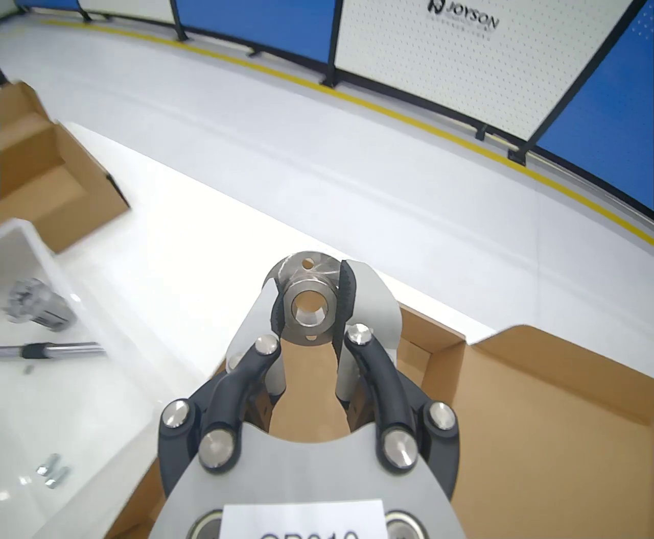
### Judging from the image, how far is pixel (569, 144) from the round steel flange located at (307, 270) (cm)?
190.6

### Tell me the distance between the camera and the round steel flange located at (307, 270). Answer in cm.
12.6

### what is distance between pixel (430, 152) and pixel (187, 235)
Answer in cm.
138.2

